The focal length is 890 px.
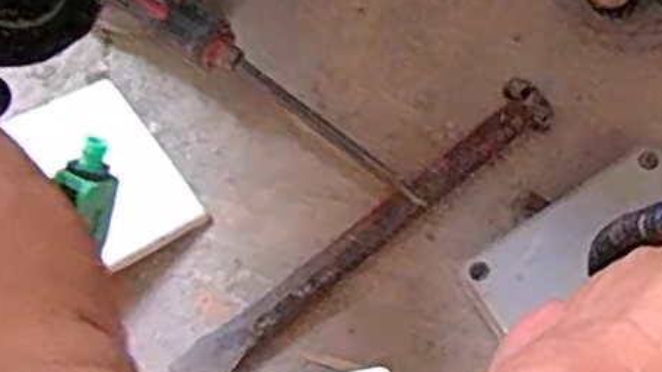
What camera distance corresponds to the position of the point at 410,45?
438mm

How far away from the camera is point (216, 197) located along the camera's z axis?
0.42m

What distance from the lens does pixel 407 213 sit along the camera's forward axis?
398 millimetres

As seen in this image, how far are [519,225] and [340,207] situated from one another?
82 mm

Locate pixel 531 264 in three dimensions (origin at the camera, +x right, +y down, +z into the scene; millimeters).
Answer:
(87, 34, 380)

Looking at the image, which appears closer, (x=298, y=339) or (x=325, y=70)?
(x=298, y=339)

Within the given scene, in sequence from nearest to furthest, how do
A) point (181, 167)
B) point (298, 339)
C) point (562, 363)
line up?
point (562, 363), point (298, 339), point (181, 167)

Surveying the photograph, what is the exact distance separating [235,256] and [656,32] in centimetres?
22.6

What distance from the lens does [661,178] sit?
38.4 centimetres

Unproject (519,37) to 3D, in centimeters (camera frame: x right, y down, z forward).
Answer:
(9.1, -7.1, 42.5)

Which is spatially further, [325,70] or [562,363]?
[325,70]

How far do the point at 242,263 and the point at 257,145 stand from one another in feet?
0.19

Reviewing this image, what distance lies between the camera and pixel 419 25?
44.2 centimetres

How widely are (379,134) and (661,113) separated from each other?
0.14m

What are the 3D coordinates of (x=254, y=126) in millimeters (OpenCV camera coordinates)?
(-37, -29, 430)

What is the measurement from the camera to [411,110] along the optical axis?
422mm

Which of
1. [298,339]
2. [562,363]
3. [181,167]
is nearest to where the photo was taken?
[562,363]

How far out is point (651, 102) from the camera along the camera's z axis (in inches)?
16.51

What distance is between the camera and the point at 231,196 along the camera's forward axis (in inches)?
16.60

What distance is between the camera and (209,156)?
1.401 feet

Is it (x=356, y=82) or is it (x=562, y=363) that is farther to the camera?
(x=356, y=82)

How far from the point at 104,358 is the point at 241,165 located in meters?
0.30

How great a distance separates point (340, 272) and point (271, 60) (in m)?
0.11
